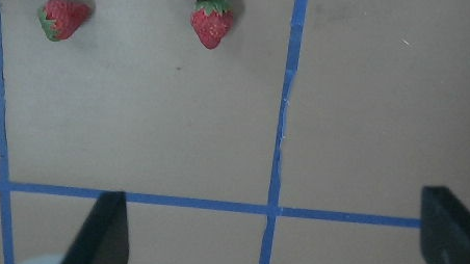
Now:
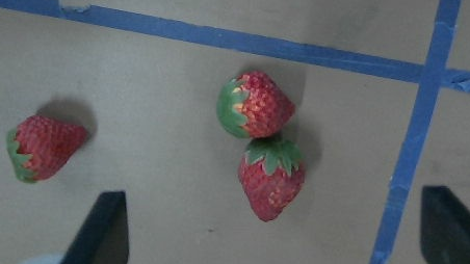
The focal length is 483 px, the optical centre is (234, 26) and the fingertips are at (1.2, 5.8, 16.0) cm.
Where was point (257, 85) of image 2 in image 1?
out of view
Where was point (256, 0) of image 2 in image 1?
out of view
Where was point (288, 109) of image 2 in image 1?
out of view
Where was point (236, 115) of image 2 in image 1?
out of view
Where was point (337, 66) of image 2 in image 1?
out of view
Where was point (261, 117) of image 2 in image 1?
out of view
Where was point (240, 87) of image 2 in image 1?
out of view
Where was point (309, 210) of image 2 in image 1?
[241, 46]
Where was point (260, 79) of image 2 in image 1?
out of view
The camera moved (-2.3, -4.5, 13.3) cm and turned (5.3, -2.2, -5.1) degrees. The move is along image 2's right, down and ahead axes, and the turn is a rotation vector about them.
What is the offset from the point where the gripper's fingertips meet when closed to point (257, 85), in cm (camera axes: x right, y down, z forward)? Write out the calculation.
Match in image 1: out of view, so can't triangulate
Depth: about 22.2 cm
Right of the camera = (x - centre x) * depth / focal length = (257 - 234) * 22.2 / 483 = 1.1 cm
Down from the camera = (y - centre y) * depth / focal length = (85 - 26) * 22.2 / 483 = 2.7 cm
From the fingertips = (right, down, depth) - fingertips = (1.1, 2.7, 22.2) - (1.2, 5.8, 16.0) = (-0.1, -3.1, 6.2) cm
Would the fingertips close on that exact spot? no
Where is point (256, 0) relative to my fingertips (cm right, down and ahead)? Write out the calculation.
Match in image 1: out of view, so can't triangulate
Depth: about 23.6 cm
Right of the camera = (x - centre x) * depth / focal length = (256 - 234) * 23.6 / 483 = 1.1 cm
Down from the camera = (y - centre y) * depth / focal length = (0 - 26) * 23.6 / 483 = -1.3 cm
From the fingertips = (right, down, depth) - fingertips = (1.1, -1.3, 23.6) - (1.2, 5.8, 16.0) = (-0.1, -7.1, 7.6) cm
Would the fingertips close on that exact spot? no
